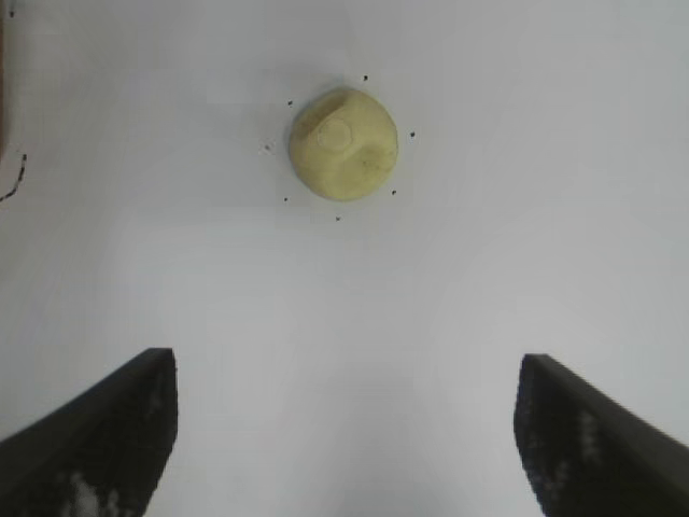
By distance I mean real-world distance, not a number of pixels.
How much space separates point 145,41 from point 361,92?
13.8cm

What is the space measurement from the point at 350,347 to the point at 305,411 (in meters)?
0.048

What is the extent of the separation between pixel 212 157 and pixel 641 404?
0.956 ft

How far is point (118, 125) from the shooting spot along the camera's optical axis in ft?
1.121

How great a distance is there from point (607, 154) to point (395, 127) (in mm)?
124

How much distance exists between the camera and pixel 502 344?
32.8 centimetres

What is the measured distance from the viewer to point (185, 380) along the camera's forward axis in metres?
0.341

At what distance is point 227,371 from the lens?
34.0cm

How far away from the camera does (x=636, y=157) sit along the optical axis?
1.052 ft

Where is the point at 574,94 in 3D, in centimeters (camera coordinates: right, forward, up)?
(13.1, 32.2, 8.8)

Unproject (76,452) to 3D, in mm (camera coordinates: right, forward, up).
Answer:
(-38, 79, -29)

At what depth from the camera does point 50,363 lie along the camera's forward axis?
0.347 metres

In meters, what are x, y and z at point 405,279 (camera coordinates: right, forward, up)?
(0.034, 0.331, -0.020)

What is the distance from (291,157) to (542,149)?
0.479ft

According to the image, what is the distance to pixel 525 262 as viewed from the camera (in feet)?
1.069

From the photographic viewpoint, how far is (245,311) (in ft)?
1.110

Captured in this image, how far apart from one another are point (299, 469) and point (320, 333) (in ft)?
0.273

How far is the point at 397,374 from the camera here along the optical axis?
332 mm
